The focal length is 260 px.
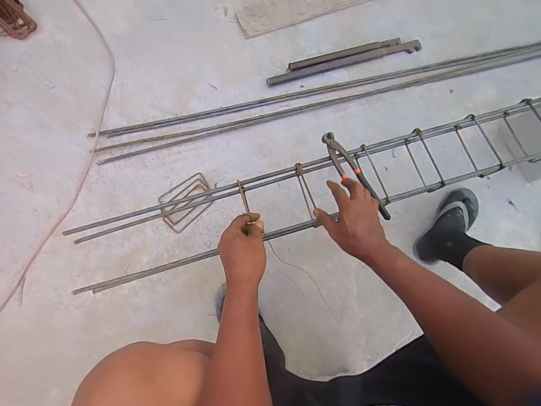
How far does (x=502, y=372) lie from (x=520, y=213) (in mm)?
752

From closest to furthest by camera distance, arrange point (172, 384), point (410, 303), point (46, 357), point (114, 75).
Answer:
point (172, 384) < point (410, 303) < point (46, 357) < point (114, 75)

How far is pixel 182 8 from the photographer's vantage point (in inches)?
36.67

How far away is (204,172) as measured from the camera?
0.816 m

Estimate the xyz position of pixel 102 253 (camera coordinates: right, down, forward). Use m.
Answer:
(-0.482, 0.146, 0.761)

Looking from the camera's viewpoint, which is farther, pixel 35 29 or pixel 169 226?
pixel 35 29

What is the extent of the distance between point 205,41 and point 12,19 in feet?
2.199

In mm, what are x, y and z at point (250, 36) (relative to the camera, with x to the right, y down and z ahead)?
(-70, -591, 937)

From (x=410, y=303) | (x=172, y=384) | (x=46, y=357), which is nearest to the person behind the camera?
(x=172, y=384)

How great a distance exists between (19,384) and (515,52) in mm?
1829

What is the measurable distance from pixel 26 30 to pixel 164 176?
748mm

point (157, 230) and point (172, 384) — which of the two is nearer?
point (172, 384)

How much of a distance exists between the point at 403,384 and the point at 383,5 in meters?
1.193

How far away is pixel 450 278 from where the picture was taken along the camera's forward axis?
740mm

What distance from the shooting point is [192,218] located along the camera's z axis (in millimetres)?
780

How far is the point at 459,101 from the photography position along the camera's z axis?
0.908m

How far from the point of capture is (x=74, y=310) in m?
0.744

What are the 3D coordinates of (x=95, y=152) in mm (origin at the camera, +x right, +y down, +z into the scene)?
(-531, -153, 804)

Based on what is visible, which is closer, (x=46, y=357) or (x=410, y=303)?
(x=410, y=303)

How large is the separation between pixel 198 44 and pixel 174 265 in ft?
2.517

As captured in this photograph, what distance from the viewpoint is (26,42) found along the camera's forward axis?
91.7cm

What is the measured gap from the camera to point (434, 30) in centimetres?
95.7

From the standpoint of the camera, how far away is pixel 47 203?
0.789m
